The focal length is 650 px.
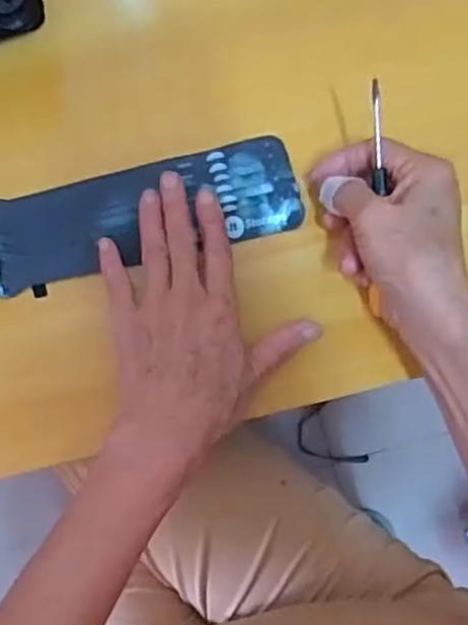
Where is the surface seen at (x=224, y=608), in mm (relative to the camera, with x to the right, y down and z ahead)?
(-6, 211, 444)

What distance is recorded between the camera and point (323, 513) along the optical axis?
1.499ft

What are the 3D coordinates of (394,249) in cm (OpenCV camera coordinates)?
(8.0, -3.0, 34.4)

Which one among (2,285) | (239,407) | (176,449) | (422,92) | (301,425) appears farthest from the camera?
(301,425)

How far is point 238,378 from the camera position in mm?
355

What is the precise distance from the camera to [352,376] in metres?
0.420

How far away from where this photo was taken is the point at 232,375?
35.3 cm

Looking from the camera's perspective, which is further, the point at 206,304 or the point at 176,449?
the point at 206,304

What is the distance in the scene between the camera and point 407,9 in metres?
0.523

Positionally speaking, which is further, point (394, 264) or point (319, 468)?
point (319, 468)

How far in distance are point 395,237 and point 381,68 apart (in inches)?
9.51

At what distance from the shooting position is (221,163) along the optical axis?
422 millimetres

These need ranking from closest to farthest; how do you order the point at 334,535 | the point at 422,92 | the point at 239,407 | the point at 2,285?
the point at 239,407 < the point at 2,285 < the point at 334,535 < the point at 422,92

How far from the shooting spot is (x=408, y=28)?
524 mm

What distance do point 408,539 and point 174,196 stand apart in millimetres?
655

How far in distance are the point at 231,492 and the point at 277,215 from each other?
18.3 cm

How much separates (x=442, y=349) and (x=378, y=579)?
18.7cm

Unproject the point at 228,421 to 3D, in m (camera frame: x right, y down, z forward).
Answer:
(-0.003, 0.060, 0.350)

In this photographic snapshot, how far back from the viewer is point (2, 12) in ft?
1.342

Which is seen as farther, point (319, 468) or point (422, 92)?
point (319, 468)

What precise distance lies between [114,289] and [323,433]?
574mm

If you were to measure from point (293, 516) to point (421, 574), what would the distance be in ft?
0.332

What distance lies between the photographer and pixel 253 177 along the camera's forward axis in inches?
16.60
